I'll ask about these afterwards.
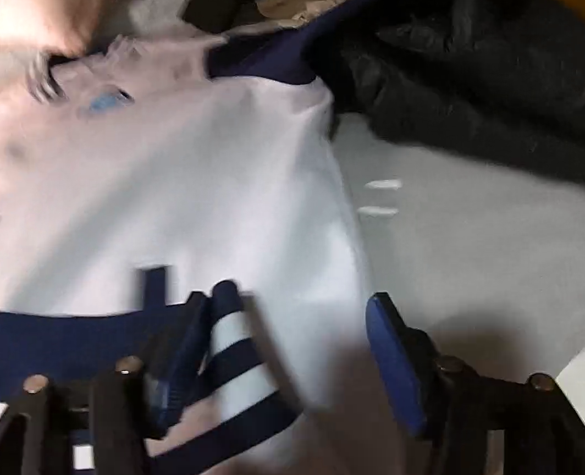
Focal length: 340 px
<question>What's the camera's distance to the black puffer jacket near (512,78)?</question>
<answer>14.1 centimeters</answer>
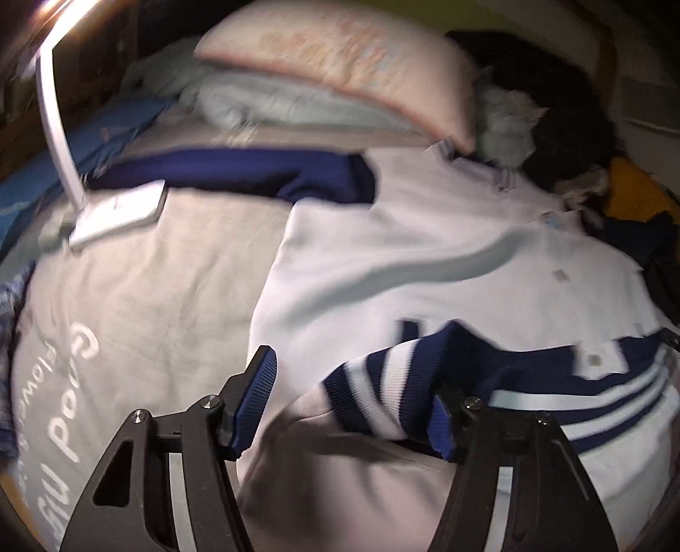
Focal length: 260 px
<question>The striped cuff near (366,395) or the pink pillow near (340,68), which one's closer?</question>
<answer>The striped cuff</answer>
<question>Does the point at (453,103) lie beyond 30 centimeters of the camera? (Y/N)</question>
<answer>Y</answer>
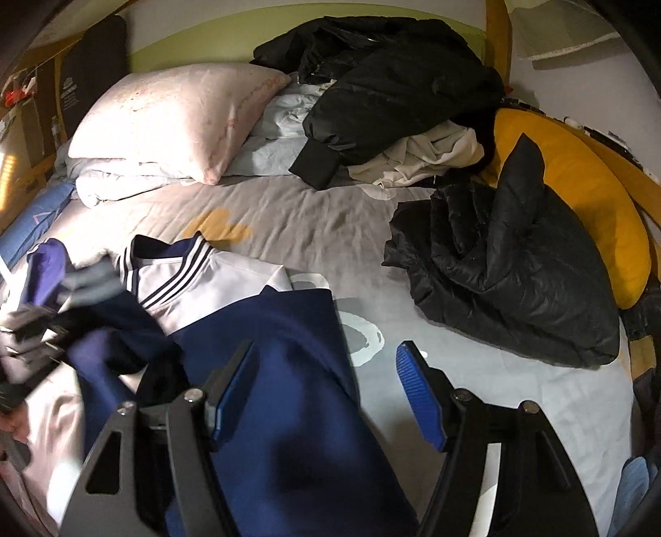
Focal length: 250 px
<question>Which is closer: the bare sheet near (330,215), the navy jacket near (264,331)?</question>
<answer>The navy jacket</answer>
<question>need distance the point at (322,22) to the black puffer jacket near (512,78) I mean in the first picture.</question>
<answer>11.9 centimeters</answer>
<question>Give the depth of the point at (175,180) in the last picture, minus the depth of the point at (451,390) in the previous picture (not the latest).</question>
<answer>44.3 centimeters</answer>
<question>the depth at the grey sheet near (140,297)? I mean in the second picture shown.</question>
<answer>16.2 centimeters</answer>
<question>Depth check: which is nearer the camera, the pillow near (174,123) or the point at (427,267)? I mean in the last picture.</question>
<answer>The point at (427,267)</answer>
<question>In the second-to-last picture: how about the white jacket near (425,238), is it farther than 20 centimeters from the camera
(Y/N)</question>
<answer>Y</answer>
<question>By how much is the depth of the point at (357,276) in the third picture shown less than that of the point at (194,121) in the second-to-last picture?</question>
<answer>19.7 centimeters</answer>
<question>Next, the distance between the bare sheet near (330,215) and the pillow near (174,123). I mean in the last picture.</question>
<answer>43.9 centimeters</answer>
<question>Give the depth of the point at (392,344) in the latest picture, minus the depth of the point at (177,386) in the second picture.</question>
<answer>9.2 centimeters</answer>
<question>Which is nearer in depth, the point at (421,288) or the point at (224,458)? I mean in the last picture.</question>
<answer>The point at (224,458)</answer>
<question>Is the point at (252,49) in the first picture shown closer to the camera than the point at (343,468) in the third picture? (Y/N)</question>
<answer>N</answer>
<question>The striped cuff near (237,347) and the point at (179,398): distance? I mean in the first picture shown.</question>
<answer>3.8 centimeters</answer>
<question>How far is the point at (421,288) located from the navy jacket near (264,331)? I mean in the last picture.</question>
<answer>13.9 centimeters</answer>
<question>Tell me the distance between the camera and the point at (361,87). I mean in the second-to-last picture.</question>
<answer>41.8 centimeters</answer>
